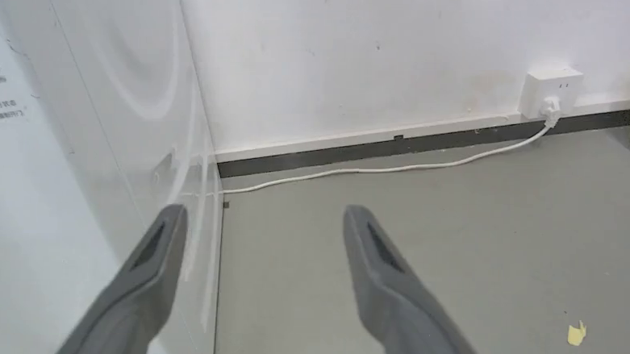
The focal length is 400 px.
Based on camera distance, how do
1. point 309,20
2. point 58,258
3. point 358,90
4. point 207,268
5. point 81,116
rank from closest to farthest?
point 81,116
point 58,258
point 207,268
point 309,20
point 358,90

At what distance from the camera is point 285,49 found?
2.461ft

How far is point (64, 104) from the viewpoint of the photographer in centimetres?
21.9

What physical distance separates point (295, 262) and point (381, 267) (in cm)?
62.1

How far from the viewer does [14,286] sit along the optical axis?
0.28 metres

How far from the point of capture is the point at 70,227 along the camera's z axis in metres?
0.25

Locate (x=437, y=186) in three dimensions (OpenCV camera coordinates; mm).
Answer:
(242, 20, 835)

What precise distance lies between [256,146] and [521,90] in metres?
0.56

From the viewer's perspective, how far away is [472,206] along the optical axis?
785 mm

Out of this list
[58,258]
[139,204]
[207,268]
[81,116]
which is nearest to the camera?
[81,116]

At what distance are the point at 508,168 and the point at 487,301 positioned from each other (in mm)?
344

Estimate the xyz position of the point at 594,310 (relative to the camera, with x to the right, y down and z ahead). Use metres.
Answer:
(0.393, 0.190, 0.602)

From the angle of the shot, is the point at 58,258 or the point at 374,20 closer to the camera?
the point at 58,258

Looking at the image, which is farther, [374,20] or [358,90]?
[358,90]

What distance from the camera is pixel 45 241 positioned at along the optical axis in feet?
0.84

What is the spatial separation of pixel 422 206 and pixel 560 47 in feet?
1.35

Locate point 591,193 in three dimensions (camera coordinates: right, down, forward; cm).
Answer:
(50.2, 3.2, 79.2)

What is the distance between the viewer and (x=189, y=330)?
0.43 metres

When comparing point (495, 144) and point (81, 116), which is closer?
point (81, 116)

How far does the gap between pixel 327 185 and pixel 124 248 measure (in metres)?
0.60

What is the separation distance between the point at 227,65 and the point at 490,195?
1.846 ft

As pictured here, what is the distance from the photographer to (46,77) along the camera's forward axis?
20.2 centimetres

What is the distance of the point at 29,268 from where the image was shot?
26.7cm
